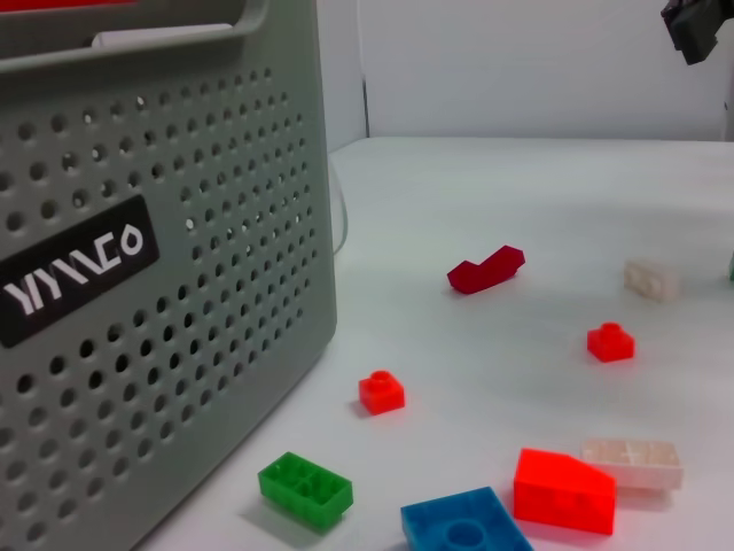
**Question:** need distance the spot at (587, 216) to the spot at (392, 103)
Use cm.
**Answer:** Just about 38.7 centimetres.

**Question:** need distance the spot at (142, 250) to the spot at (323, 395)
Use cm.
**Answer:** Just about 13.2 centimetres.

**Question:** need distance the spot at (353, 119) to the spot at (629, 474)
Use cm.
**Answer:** Just about 66.3 centimetres.

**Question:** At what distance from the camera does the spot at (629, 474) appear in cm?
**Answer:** The spot at (629, 474) sits about 23.6 centimetres away.

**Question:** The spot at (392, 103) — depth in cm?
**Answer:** 84.6 centimetres from the camera.

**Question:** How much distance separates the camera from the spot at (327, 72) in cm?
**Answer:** Somewhere near 77.6 centimetres.

